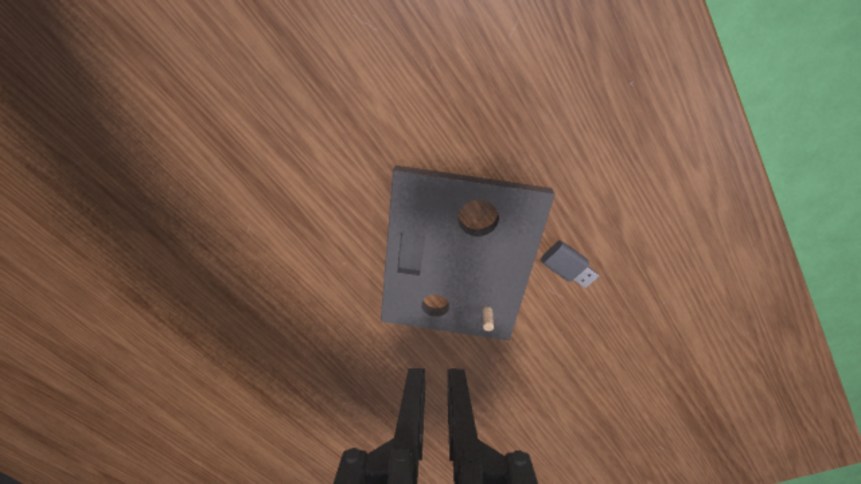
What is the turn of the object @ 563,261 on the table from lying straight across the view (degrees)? 36
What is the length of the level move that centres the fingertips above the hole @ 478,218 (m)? 0.039
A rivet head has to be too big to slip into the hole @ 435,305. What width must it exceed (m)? 0.019
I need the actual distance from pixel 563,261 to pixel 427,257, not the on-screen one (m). 0.084
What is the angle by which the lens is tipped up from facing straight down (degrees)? 31
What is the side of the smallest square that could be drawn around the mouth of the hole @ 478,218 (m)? 0.024
